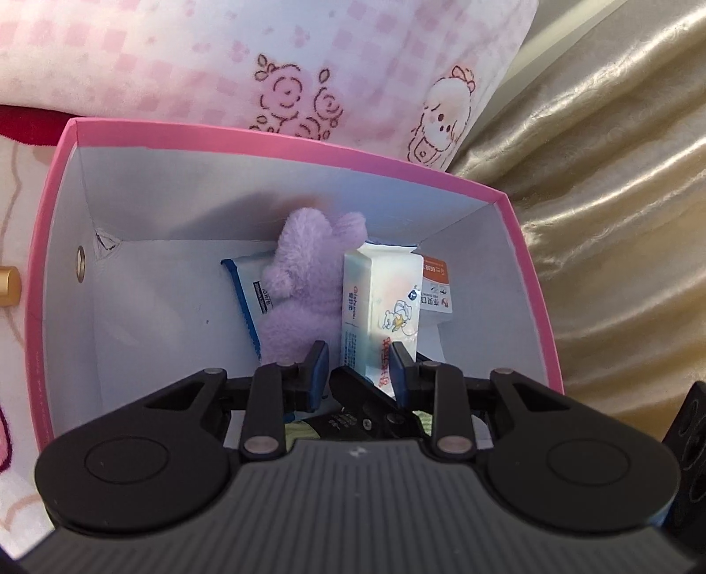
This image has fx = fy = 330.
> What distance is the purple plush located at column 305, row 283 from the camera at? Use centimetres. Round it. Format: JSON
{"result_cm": 17}
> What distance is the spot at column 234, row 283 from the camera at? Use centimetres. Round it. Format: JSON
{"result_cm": 20}
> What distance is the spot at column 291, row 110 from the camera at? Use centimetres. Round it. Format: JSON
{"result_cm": 22}
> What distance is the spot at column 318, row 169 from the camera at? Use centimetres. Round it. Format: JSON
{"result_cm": 16}
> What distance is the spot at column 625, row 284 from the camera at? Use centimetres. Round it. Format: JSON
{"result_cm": 39}
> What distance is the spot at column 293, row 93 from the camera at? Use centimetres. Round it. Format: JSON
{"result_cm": 21}
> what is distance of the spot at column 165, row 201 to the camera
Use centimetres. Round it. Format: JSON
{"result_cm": 15}
